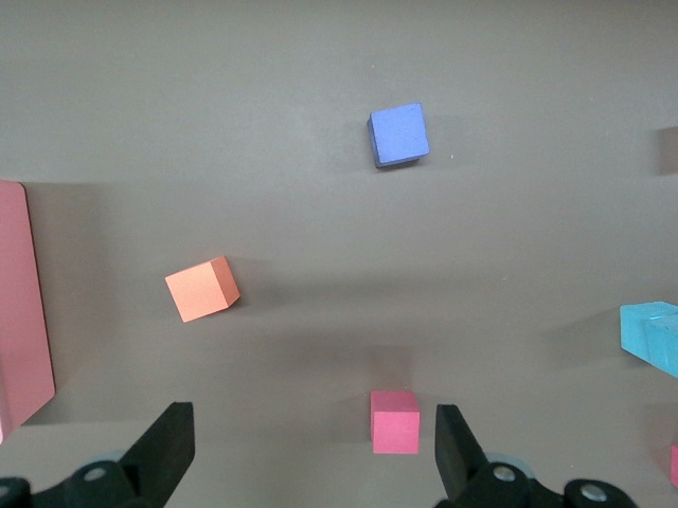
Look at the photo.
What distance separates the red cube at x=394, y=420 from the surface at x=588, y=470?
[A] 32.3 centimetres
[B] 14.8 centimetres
[A] 32.3 centimetres
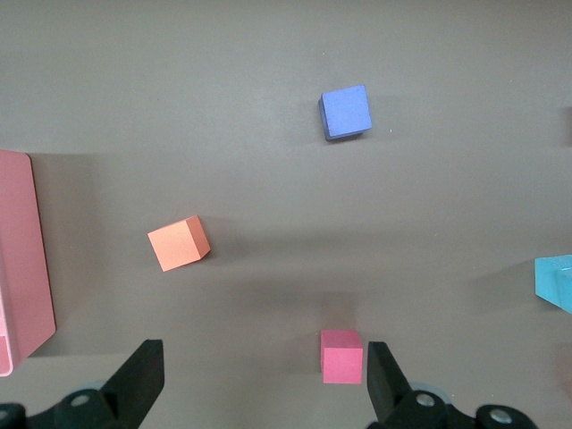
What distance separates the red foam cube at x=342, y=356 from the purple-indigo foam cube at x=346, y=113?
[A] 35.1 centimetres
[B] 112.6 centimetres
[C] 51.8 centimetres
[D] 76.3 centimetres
[A] 35.1 centimetres
